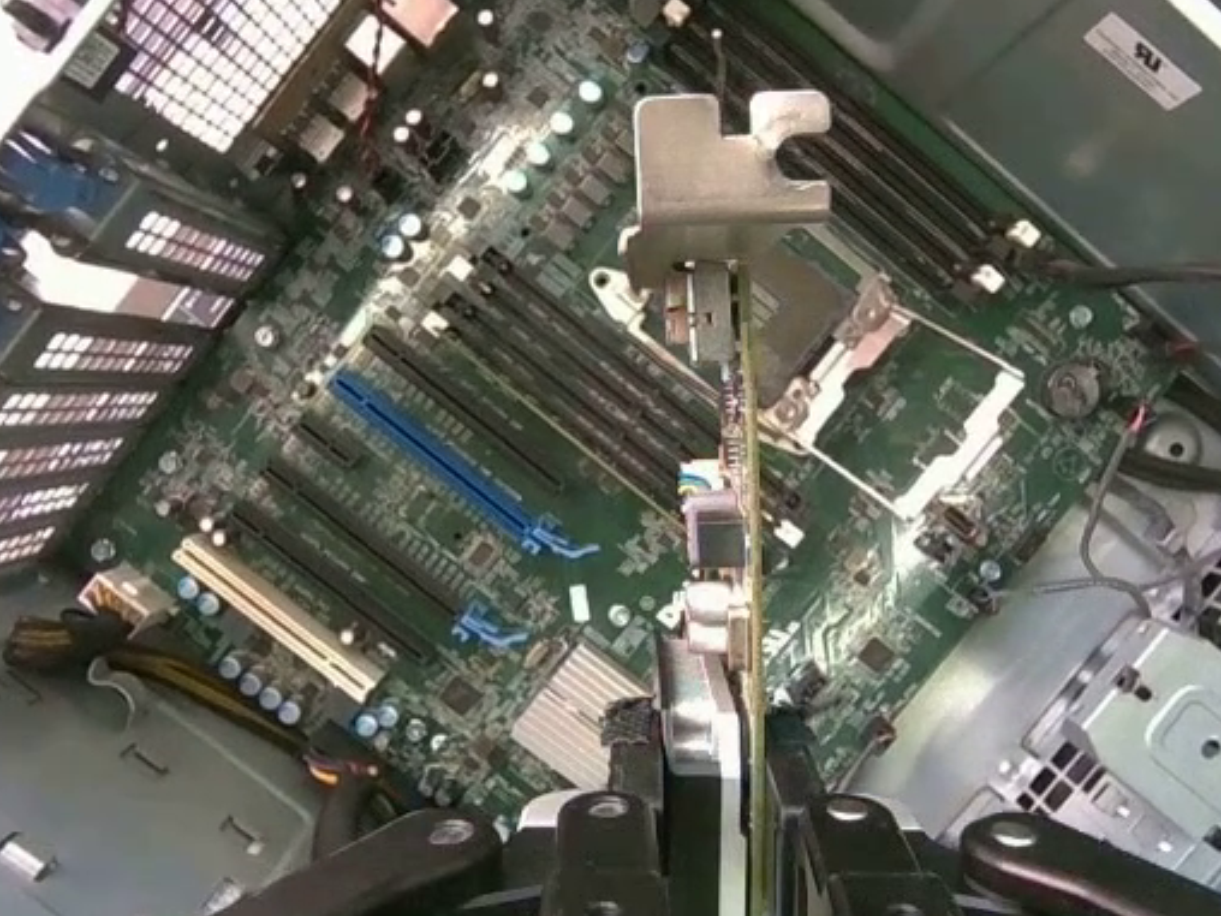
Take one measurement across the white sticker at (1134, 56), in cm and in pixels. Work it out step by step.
Actual size: about 2.9 cm
Opposite edges: (1098, 25), (1184, 99)
Apparent size = sqrt((1184 - 1098)^2 + (99 - 25)^2) = 113 px
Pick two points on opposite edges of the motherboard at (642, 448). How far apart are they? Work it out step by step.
Actual size: about 29.5 cm
Opposite edges: (296, 171), (926, 675)
Apparent size = sqrt((926 - 296)^2 + (675 - 171)^2) = 807 px
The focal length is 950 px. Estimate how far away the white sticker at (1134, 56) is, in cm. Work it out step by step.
Depth = focal length * actual size / apparent size = 950 * 2.9 / 113 = 24.4 cm
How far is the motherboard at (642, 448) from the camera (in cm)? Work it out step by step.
Depth = focal length * actual size / apparent size = 950 * 29.5 / 807 = 34.7 cm
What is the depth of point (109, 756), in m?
0.286
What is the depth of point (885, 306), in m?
0.343
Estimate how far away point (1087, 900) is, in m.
0.093
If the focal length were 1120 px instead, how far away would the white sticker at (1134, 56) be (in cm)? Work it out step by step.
Depth = focal length * actual size / apparent size = 1120 * 2.9 / 113 = 28.7 cm
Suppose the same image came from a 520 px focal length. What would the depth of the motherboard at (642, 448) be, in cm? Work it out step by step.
Depth = focal length * actual size / apparent size = 520 * 29.5 / 807 = 19.0 cm
